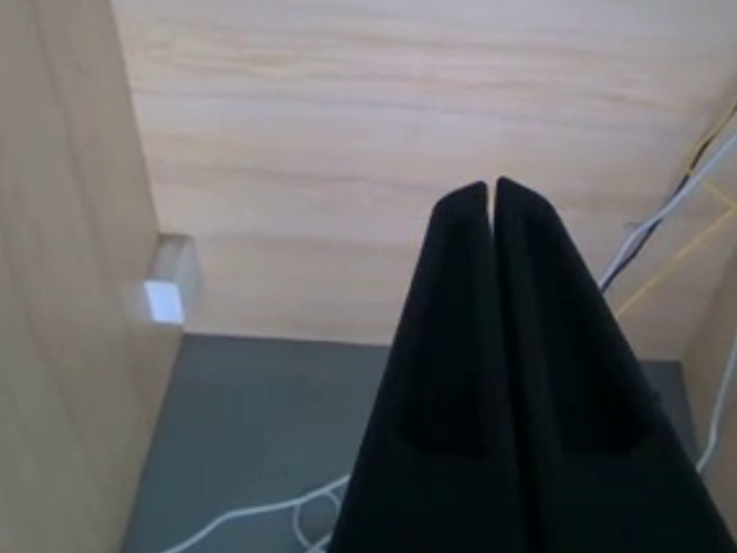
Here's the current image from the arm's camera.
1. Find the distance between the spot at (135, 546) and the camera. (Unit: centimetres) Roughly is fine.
About 110 cm.
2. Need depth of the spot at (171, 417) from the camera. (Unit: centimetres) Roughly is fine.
I'd say 120 cm.
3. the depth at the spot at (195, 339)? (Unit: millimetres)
The camera is 1271 mm from the spot at (195, 339).
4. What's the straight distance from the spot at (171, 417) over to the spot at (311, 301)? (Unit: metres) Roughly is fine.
~0.24 m
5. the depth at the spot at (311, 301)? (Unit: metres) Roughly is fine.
Roughly 1.22 m.
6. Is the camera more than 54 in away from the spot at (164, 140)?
no
